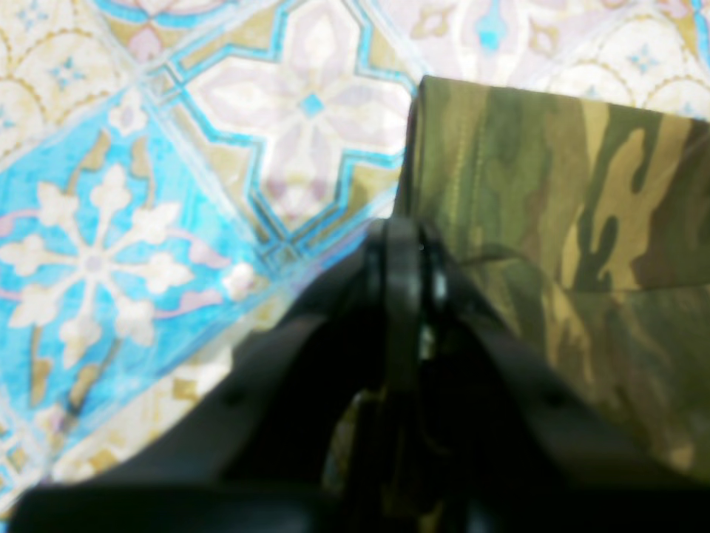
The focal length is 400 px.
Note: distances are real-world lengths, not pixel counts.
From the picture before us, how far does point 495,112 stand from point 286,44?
0.266ft

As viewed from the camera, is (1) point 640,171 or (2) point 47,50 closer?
(1) point 640,171

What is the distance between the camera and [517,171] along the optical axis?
13.2cm

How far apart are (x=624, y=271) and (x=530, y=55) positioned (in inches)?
3.49

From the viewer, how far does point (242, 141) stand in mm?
149

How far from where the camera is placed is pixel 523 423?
5.8cm

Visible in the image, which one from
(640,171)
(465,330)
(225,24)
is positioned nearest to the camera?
(465,330)

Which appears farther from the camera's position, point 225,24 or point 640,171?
point 225,24

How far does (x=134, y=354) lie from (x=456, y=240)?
0.372 feet

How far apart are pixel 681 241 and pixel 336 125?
0.432 feet

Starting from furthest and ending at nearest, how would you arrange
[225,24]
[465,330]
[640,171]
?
[225,24]
[640,171]
[465,330]

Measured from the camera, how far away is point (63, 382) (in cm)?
14.2

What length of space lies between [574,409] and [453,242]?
7.8 centimetres

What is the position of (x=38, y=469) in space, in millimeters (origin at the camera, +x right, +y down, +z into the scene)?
(-101, 66, 140)

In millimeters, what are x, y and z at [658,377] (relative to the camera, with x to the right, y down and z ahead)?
(102, 38, 123)

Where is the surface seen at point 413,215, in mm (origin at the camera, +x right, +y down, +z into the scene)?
(20, -17, 133)

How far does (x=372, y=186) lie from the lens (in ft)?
0.475

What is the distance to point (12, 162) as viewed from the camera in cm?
15.2

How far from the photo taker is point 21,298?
0.146 metres

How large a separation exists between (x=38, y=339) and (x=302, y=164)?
0.344ft

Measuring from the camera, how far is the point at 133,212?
14.8cm

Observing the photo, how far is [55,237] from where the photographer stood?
0.148 metres

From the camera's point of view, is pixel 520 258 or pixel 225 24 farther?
pixel 225 24
